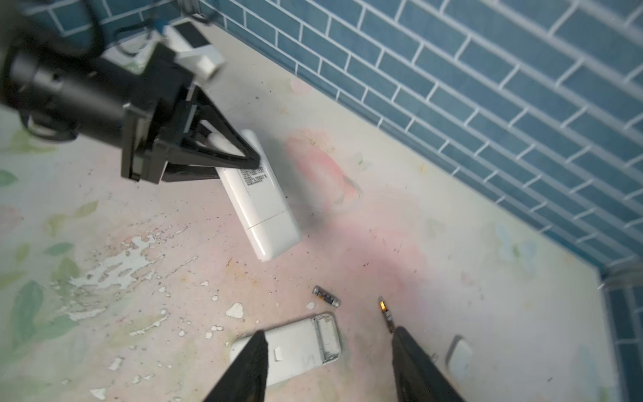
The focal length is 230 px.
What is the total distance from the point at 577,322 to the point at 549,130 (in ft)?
1.155

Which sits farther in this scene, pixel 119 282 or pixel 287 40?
pixel 287 40

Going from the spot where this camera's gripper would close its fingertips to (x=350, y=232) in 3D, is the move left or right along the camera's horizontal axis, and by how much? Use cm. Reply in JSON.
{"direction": "right", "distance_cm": 4.3}

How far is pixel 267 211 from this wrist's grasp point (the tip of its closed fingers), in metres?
0.147

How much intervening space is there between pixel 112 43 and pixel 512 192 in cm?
92.2

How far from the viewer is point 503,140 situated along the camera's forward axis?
46.2 cm

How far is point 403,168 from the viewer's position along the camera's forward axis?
0.504 metres

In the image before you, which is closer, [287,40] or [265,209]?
[265,209]

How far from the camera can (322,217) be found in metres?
0.397

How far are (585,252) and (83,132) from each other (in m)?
0.887

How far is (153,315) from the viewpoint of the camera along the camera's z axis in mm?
275

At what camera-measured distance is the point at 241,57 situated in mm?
528

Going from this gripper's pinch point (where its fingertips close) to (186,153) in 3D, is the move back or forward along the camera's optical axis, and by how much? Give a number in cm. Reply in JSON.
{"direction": "forward", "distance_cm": 8.2}

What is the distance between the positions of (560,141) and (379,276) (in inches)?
16.22

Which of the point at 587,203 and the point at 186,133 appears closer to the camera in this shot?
the point at 186,133

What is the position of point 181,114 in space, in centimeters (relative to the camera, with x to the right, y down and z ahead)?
(-10.5, -6.4, 16.3)

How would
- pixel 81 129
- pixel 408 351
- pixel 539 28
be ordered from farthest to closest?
pixel 539 28
pixel 81 129
pixel 408 351

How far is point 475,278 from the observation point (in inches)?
16.66

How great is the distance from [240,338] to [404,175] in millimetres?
413

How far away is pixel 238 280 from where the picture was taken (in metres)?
0.317

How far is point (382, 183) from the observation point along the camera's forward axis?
18.45 inches

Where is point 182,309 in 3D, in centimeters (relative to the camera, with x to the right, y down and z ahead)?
(-18.2, 11.7, 28.6)

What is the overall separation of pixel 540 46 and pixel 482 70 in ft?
0.245

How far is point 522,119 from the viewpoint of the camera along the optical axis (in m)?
0.424

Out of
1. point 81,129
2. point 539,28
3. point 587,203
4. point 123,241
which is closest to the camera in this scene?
point 81,129

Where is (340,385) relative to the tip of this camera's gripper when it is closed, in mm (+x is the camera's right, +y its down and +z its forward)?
(18, 160, 197)

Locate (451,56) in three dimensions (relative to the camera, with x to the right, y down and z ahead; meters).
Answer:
(0.225, -0.261, 0.410)
